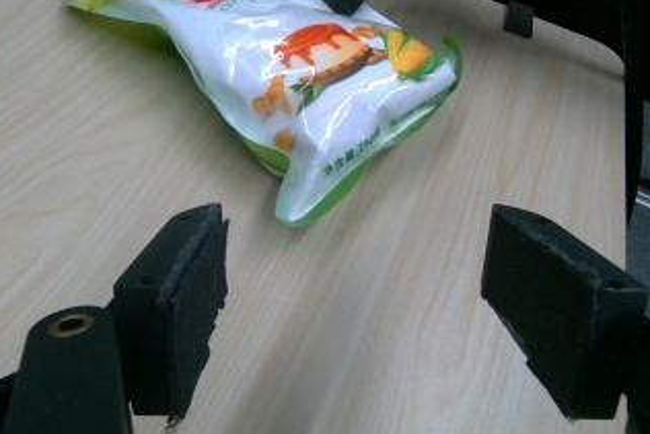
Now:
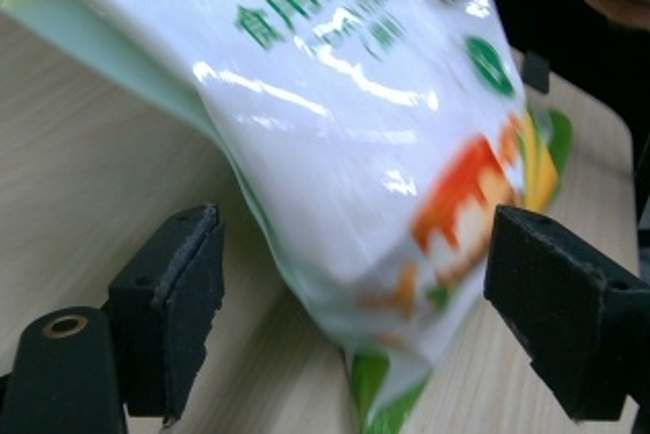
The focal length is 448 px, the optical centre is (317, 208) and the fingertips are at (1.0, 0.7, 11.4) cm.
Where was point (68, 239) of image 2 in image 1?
[103, 196]
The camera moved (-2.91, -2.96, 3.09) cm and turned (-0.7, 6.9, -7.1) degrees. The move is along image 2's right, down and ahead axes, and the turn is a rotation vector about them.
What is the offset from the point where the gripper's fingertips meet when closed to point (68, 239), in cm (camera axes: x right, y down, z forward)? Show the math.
In image 1: (103, 196)
Lens distortion: small
Without the rotation = (103, 196) rotated by (0.7, -6.9, 7.1) degrees = (36, 158)
Shift in y = 158 - 239 = -81 px
Pixels from centre = 158 - 208 = -50 px
Depth = (focal length * move down - pixels from centre * move ahead) / shift = (448 * (-2.96) - (-50) * 3.09) / (-81) = (-1326.08 - (-154.5)) / (-81) = -1171.58 / (-81) = 14.5 cm
Right of the camera = (x - centre x) * depth / focal length = (68 - 317) * 14.5 / 448 = -8.1 cm
Down from the camera = (y - centre y) * depth / focal length = (239 - 208) * 14.5 / 448 = 1.0 cm
From the fingertips = (right, down, depth) - fingertips = (-8.1, 1.0, 14.5) - (1.0, 0.7, 11.4) = (-9.1, 0.3, 3.1) cm
Between the fingers? no
